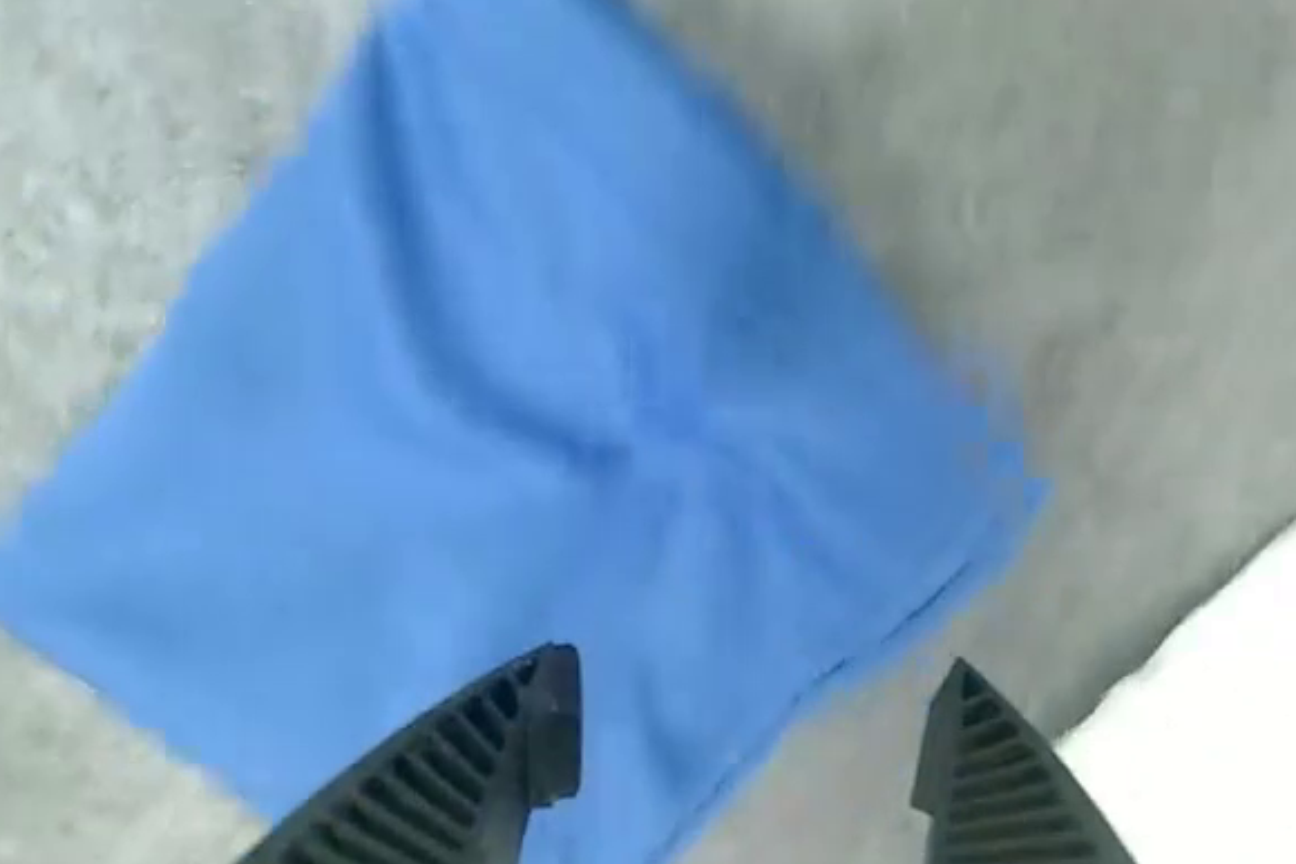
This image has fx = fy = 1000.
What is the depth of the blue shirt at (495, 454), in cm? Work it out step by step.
Real size ≈ 15.7 cm
Opposite edges: (214, 239), (816, 700)
Size in pixels = √((816 - 214)² + (700 - 239)²) = 758 px
Depth = focal length · real size / size in pixels = 1000 · 15.7 / 758 = 20.7 cm
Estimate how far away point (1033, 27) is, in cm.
18.7
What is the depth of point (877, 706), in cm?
22.1
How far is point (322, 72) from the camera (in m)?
0.193
